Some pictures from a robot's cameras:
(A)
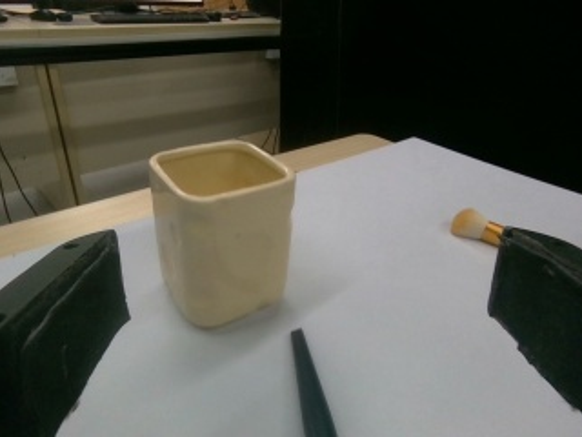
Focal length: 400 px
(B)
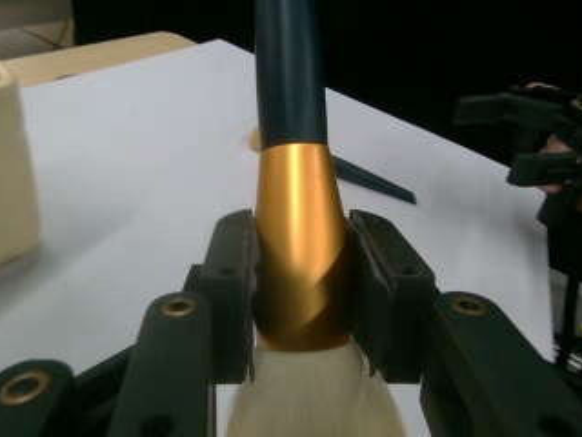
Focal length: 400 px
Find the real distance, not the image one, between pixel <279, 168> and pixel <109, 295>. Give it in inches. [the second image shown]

The distance from pixel <279, 168> to pixel <109, 295> is 7.3 in.

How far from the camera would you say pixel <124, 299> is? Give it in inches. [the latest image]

The estimated depth of pixel <124, 299> from the camera is 8.8 in.

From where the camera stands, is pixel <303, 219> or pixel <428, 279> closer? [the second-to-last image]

Between pixel <303, 219> and pixel <428, 279>, the one more in the foreground is pixel <428, 279>.

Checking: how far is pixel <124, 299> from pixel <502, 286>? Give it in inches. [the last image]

The segment joining pixel <124, 299> and pixel <502, 286> has a length of 11.6 in.

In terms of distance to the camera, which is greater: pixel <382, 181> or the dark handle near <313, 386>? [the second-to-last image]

In terms of distance to the camera, between pixel <382, 181> and the dark handle near <313, 386> the larger belongs to pixel <382, 181>.

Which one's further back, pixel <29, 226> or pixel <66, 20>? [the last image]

From the camera's viewpoint, the farther of pixel <29, 226> and pixel <66, 20> is pixel <66, 20>.

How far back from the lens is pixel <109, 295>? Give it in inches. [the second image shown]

The image puts pixel <109, 295> at a depth of 8.8 in.

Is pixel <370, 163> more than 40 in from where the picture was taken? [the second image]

no

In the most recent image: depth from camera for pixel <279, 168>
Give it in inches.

The distance from the camera to pixel <279, 168> is 3.2 in.

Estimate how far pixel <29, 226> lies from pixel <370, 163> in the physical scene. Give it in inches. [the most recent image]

In the real scene, pixel <370, 163> and pixel <29, 226> are separated by 13.0 in, point to point.

